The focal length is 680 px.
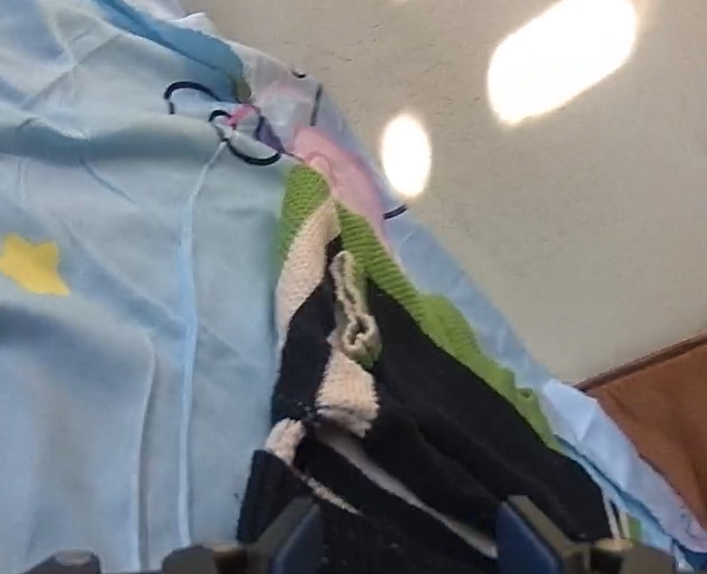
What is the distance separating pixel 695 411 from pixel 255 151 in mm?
483

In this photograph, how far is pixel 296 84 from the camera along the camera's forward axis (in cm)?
42.2

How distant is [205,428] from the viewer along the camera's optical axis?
220 millimetres

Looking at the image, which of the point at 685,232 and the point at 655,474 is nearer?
the point at 685,232

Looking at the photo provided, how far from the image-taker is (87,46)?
278 millimetres

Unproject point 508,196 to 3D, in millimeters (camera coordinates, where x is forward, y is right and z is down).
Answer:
(500, 116, -70)

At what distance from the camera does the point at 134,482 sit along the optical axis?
0.598 feet

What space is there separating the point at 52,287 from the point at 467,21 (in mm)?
336

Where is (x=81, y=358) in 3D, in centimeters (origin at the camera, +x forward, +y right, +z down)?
(19.1, -8.2, 2.0)

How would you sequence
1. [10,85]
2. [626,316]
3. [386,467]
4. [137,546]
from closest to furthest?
[137,546] → [10,85] → [386,467] → [626,316]

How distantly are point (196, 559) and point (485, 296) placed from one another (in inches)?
18.78

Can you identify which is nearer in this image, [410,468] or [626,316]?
[410,468]

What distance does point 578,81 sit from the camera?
0.44 meters

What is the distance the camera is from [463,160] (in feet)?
1.59

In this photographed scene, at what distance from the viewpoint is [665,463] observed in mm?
627

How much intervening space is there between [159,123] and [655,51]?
340 mm

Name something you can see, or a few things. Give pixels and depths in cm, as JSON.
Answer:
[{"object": "folded garment", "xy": [405, 459], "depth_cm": 27.7}]

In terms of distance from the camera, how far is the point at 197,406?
223 mm
